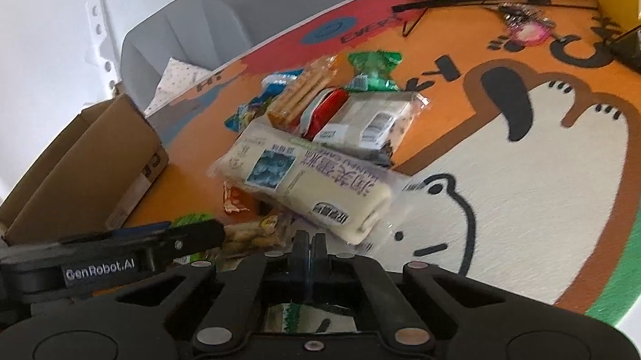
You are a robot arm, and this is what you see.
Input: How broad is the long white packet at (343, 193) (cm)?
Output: Just about 4.2 cm.
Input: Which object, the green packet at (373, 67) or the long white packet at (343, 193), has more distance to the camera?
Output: That's the green packet.
